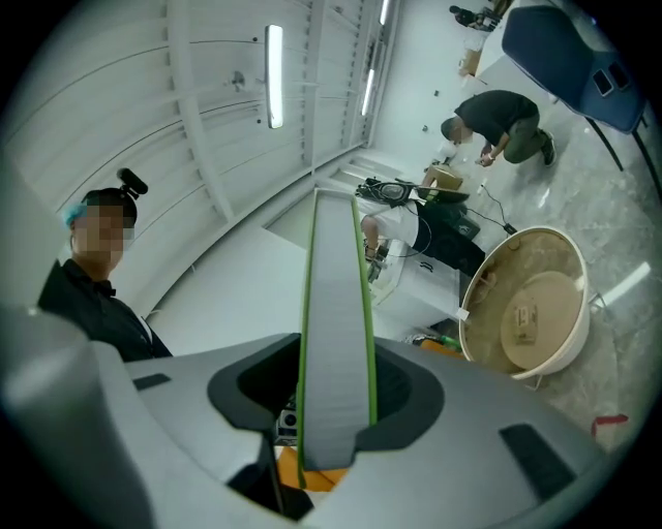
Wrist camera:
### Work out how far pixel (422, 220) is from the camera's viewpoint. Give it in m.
0.97m

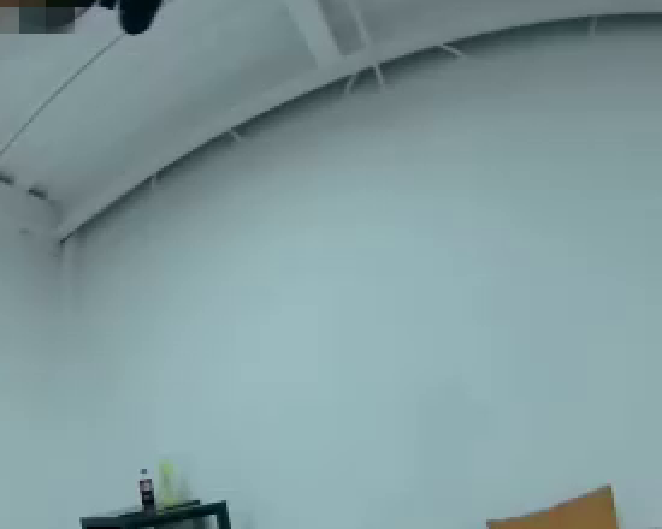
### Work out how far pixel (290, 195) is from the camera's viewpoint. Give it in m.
1.66m

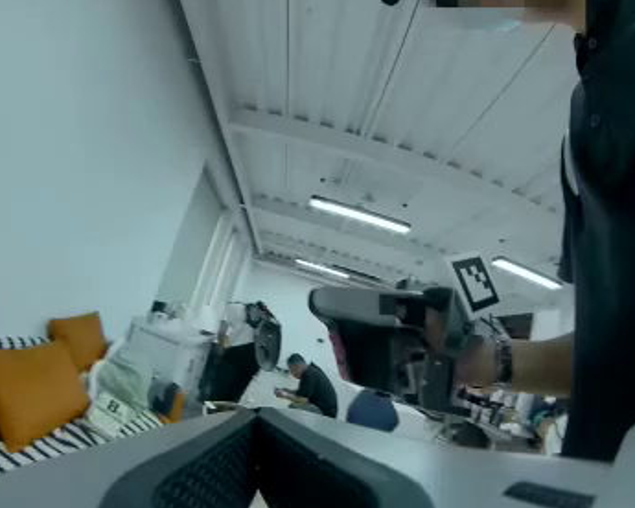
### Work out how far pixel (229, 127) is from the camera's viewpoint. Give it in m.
2.34m

